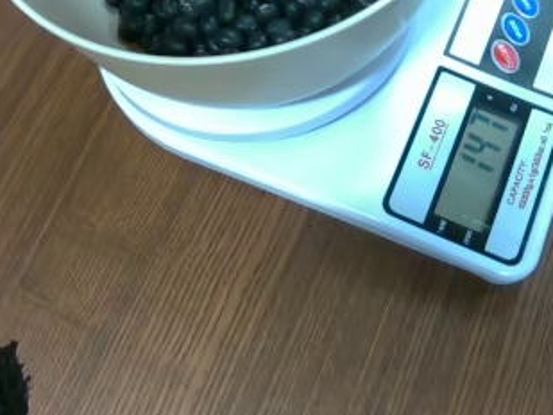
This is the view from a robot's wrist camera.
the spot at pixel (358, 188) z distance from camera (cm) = 22.6
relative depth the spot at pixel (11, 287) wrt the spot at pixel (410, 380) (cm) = 3.5
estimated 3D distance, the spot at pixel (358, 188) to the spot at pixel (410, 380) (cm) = 7.6
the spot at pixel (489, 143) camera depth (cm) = 22.6
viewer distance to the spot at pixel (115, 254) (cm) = 25.6
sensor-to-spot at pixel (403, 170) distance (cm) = 22.5
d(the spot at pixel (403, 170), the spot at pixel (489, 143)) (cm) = 3.7
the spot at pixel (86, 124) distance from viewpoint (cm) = 27.7
